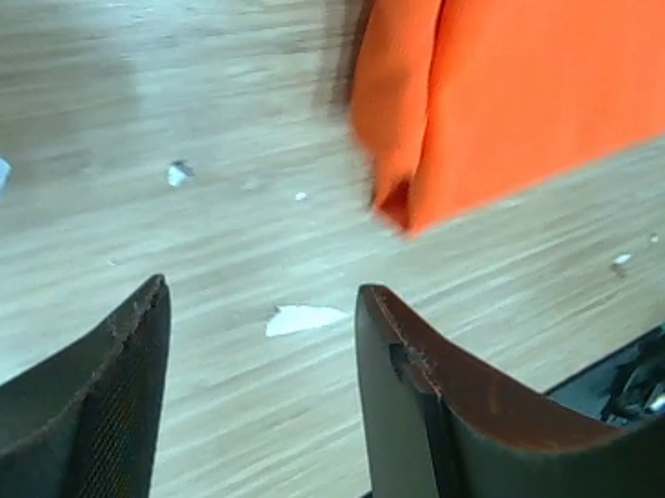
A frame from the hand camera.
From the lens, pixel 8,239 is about 0.158 meters away.
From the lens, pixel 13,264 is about 0.163 meters away.
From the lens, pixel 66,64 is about 0.144 meters away.
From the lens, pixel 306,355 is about 0.260 meters away.
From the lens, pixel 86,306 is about 0.184 meters away.
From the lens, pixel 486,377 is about 0.096 meters away.
